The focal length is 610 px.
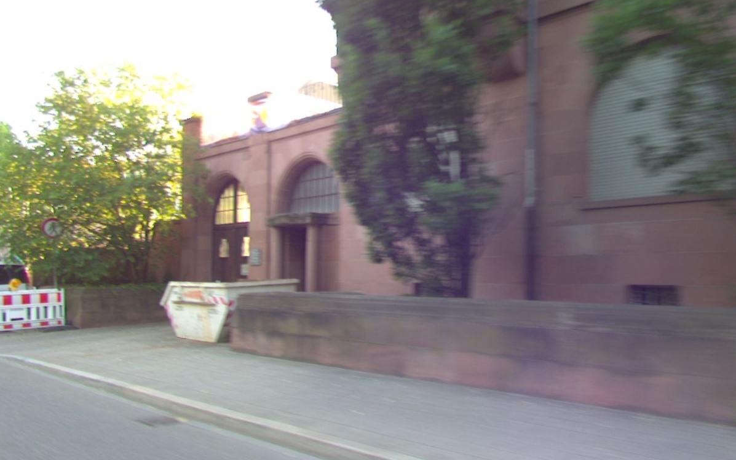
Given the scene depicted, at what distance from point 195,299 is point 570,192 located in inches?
319

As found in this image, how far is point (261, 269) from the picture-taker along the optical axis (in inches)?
654

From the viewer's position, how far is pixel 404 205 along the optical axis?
814cm

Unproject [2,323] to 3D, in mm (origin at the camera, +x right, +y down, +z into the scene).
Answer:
(-9210, 2319, 16275)

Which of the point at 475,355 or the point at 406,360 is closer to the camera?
the point at 475,355

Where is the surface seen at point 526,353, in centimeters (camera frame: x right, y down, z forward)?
(189, 142, 712)

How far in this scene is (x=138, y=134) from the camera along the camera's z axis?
16615mm

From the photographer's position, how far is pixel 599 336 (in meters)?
6.43

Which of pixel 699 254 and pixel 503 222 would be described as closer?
pixel 699 254

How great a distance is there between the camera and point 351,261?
13.8 meters

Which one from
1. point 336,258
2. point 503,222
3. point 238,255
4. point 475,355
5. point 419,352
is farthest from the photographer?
point 238,255

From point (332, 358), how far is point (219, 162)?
10592 mm

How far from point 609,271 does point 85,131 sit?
618 inches

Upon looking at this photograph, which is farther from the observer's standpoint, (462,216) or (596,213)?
(596,213)

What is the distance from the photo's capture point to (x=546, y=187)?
10.4 meters

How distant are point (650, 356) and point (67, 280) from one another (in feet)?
51.8

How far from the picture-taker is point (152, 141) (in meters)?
17.0

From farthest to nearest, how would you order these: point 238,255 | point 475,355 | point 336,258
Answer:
point 238,255
point 336,258
point 475,355

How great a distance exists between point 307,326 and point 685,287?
5858 millimetres

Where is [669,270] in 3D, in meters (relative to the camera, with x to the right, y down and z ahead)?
(4.45, 0.58, 8.70)

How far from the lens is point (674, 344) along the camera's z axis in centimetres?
584

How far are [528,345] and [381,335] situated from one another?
2.48 metres

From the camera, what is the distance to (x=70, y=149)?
1831 cm
